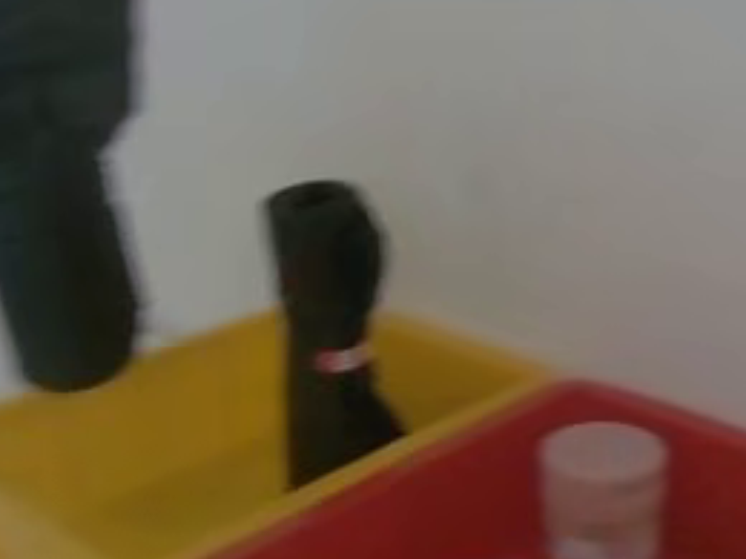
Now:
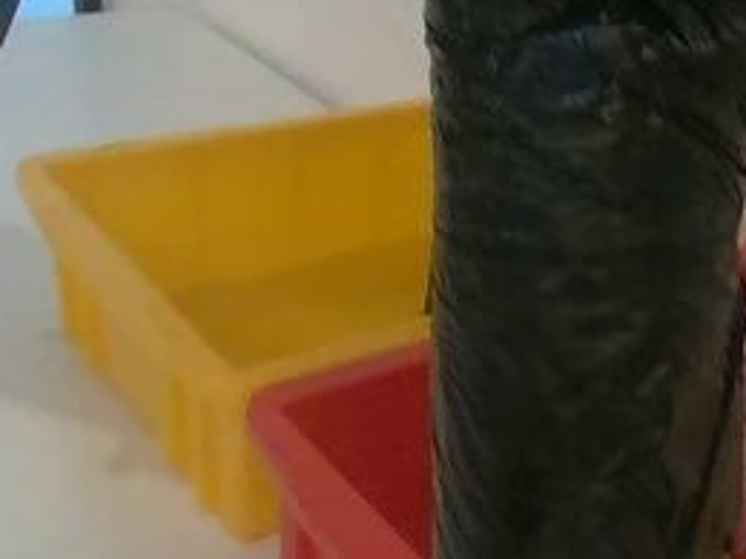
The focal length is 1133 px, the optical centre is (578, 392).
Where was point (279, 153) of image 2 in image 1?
[129, 385]
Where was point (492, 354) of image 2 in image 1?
moved
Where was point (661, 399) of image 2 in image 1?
moved
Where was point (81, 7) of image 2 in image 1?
out of view
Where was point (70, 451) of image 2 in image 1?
out of view
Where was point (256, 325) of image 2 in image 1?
[135, 539]
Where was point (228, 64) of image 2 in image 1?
hidden
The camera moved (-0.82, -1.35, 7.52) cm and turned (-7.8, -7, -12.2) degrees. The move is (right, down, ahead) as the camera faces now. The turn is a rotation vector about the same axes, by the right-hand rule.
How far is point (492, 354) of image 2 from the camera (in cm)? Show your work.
In image 1: it moved, so can't triangulate
Depth by eye ≈ 15.8 cm
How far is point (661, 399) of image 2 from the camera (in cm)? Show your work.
In image 1: it moved, so can't triangulate
Depth by eye ≈ 15.9 cm
